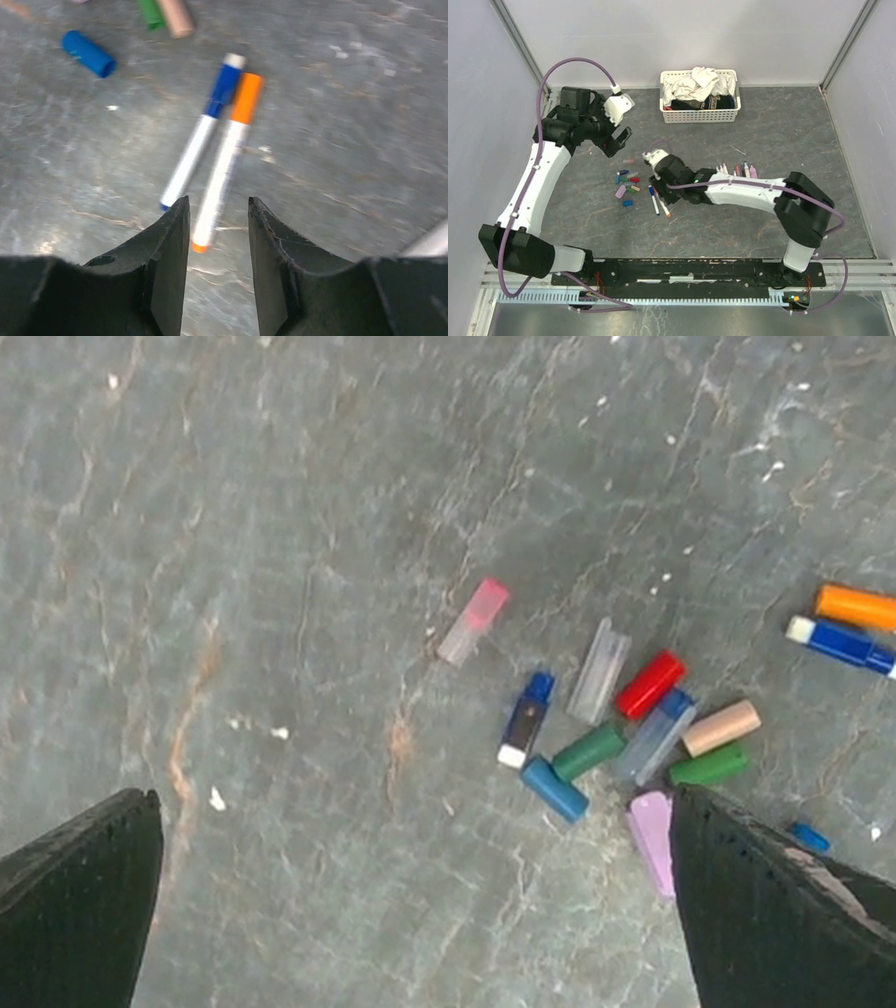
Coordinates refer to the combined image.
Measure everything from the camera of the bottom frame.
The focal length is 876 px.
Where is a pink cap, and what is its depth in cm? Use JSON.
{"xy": [472, 618], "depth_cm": 37.1}
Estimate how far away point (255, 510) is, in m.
0.400
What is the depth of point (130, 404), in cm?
41.1
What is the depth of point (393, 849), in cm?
39.7
